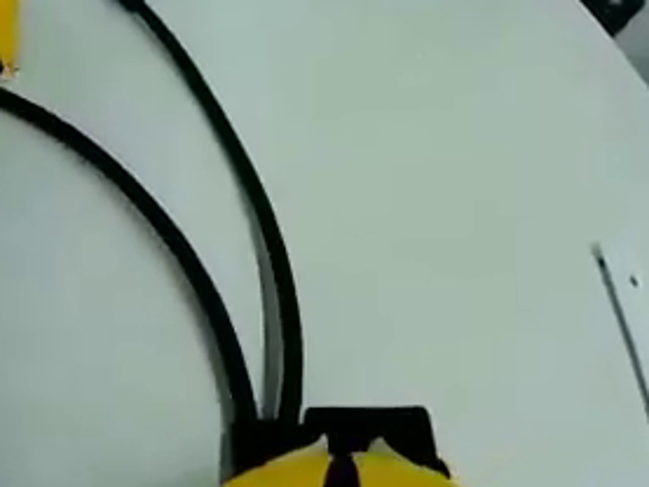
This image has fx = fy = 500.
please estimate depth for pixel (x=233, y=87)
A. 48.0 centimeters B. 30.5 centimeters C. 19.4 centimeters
C.
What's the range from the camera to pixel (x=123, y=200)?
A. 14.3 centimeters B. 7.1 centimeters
A.
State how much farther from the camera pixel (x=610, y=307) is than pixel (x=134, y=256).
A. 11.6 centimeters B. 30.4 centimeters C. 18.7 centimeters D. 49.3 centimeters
A.
